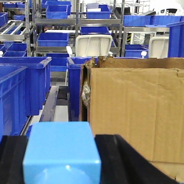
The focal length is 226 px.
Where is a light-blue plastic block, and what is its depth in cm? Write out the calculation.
Pixel: (61, 157)
Opposite edges: (23, 164), (100, 164)
Span in pixels = 100 - 23 = 77 px
Actual span: about 2.9 cm
Depth = focal length * actual span / span in pixels = 226 * 2.9 / 77 = 8.5 cm
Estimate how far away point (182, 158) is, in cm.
36.3
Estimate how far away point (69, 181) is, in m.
0.080
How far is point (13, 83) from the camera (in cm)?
52.3
